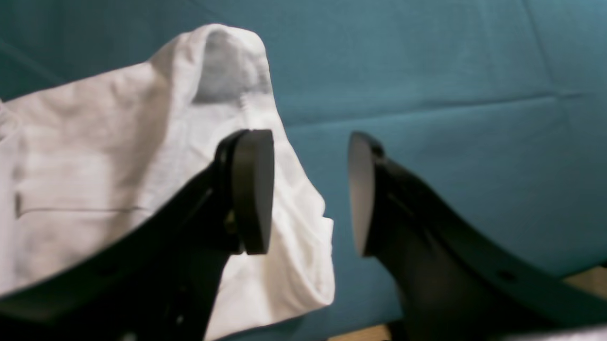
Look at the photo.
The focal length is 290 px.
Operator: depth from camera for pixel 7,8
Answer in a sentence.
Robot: From the viewpoint of this photo, pixel 7,8 is 23.3 cm away.
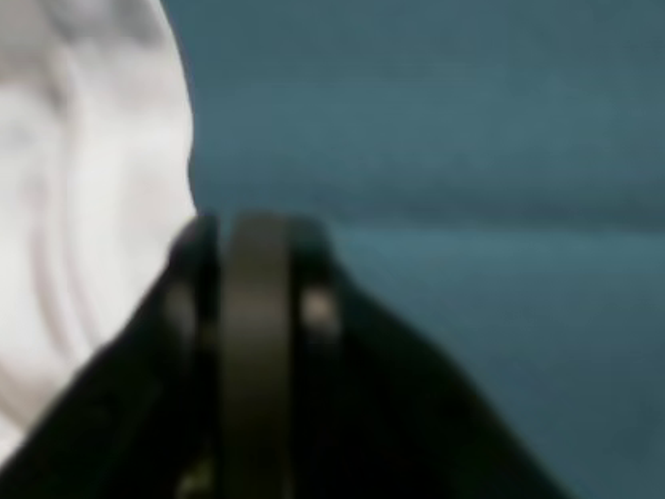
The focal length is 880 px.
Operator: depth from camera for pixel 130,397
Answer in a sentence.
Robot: From the viewpoint of this photo, pixel 130,397 is 8.2 cm away.
